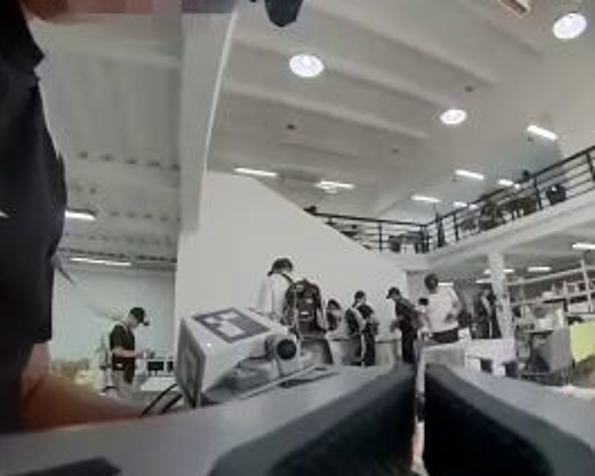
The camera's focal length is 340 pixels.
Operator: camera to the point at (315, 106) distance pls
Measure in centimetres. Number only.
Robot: 520
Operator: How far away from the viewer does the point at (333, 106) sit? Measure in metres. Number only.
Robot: 5.29
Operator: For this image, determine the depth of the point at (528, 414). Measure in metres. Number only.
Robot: 0.06
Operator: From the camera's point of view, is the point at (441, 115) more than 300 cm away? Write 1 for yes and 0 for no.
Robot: 1
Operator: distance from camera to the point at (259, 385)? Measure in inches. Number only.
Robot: 10
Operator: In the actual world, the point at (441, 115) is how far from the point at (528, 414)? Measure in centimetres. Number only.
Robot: 613
